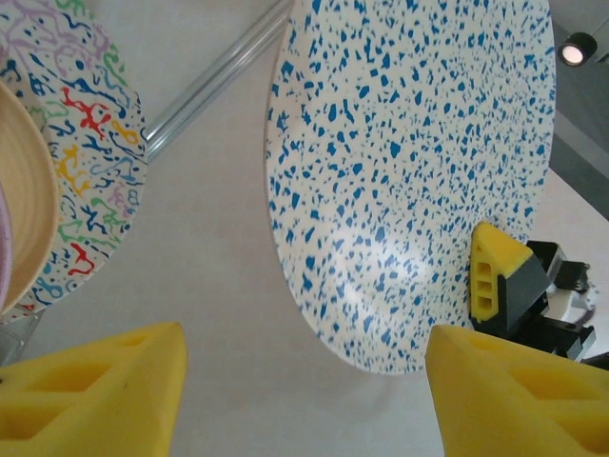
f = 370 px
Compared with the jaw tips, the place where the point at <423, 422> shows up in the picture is lower.
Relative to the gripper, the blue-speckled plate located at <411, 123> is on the right.
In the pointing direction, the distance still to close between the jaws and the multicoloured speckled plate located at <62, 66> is 19 centimeters.
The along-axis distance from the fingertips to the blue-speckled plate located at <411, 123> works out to 13 centimeters.
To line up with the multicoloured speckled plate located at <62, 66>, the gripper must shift left.
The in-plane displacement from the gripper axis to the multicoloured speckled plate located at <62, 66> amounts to 16 centimeters left and 5 centimeters up.
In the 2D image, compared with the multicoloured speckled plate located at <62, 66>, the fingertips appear lower.
